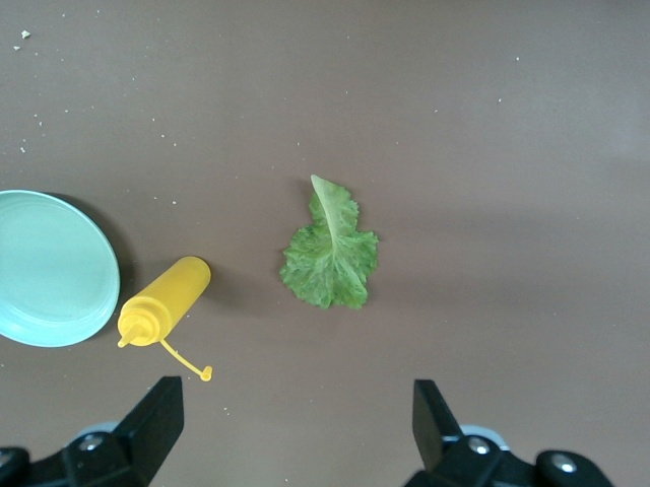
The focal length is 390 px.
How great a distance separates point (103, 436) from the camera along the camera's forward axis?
0.361ft

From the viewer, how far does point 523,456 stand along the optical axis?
22.81 inches

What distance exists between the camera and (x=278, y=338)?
1.704ft

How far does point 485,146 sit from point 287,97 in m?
0.234

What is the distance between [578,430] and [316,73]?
611 mm

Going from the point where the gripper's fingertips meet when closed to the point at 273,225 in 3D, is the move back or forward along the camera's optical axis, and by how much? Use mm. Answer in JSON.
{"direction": "forward", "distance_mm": 314}

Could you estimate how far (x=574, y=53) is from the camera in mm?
429

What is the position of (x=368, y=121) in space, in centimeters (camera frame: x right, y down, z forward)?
(4.6, -14.1, 44.6)

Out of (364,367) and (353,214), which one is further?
(364,367)

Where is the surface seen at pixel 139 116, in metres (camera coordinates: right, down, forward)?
(-0.212, -0.146, 0.441)

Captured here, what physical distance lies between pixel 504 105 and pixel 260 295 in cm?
36.8

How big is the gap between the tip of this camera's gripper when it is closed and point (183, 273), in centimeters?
30.8

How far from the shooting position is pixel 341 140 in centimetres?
45.1

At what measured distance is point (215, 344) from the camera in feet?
1.713

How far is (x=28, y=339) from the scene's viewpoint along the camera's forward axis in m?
0.495

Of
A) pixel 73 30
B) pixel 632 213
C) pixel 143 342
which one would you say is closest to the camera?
pixel 143 342

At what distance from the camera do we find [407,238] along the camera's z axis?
483 millimetres

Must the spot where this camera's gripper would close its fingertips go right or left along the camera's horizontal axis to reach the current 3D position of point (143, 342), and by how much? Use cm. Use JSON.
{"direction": "left", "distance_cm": 15.5}

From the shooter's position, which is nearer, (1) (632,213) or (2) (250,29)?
(2) (250,29)

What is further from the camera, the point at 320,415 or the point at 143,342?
the point at 320,415

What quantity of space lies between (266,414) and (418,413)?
0.468m

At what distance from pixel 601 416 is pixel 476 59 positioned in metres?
0.524

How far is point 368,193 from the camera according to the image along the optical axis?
1.534ft

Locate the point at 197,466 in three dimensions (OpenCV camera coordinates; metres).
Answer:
(-0.194, 0.329, 0.580)

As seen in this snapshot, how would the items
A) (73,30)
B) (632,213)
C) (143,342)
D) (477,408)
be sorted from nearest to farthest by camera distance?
(143,342)
(73,30)
(632,213)
(477,408)

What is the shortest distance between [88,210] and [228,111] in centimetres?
20.9

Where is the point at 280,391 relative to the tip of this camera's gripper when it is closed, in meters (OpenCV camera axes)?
(-0.054, 0.142, 0.379)
